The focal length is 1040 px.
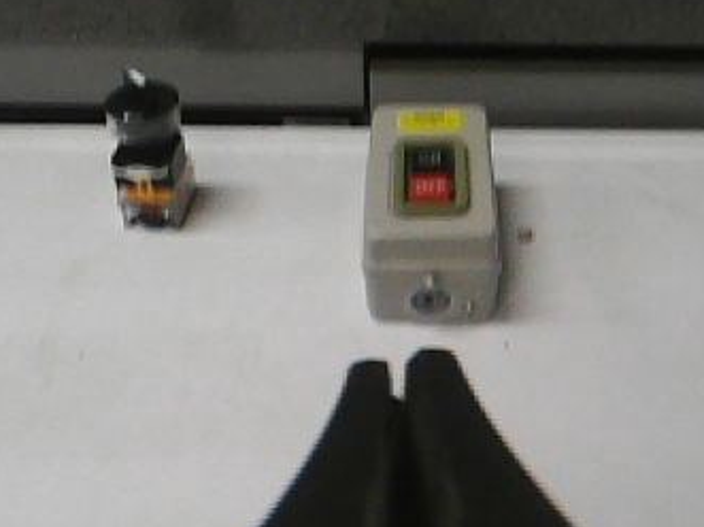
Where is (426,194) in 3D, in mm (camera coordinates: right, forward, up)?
(32, 455, 30)

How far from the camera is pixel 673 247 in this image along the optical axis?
50.0cm

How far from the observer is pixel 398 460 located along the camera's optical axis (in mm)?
91

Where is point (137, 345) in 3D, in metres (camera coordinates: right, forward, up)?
(-0.093, 0.465, -0.035)

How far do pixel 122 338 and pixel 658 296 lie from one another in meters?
0.239

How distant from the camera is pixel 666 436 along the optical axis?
413 millimetres

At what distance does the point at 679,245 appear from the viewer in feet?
1.644

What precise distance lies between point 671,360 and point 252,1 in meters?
0.273

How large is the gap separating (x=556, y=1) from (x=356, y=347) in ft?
0.683

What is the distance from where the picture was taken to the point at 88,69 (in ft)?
1.901

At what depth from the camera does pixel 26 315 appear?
48.1cm

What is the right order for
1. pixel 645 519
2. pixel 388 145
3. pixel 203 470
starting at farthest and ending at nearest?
pixel 388 145, pixel 203 470, pixel 645 519

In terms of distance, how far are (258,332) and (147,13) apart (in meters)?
0.191

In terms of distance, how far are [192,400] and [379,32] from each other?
0.220m

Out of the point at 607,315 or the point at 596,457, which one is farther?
the point at 607,315

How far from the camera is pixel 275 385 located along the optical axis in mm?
444

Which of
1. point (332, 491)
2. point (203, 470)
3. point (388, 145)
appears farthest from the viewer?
point (388, 145)

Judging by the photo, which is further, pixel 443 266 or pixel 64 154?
pixel 64 154

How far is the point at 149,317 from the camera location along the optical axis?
0.477 meters

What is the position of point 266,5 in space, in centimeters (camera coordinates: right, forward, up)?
(-4.5, 53.7, 13.4)

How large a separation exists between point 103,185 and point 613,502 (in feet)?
1.009

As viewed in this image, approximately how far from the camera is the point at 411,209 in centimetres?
44.8

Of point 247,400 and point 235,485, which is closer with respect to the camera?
point 235,485
